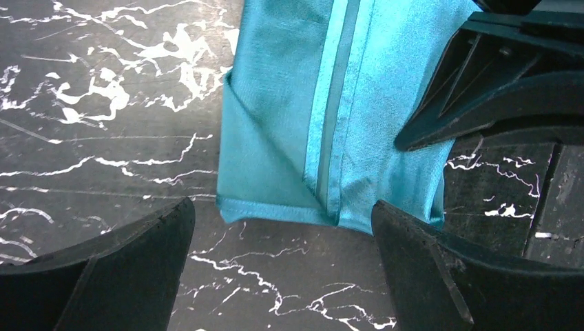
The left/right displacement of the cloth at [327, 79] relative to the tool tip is 2.8 centimeters right.
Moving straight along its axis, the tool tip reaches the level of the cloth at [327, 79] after 8.0 centimeters.
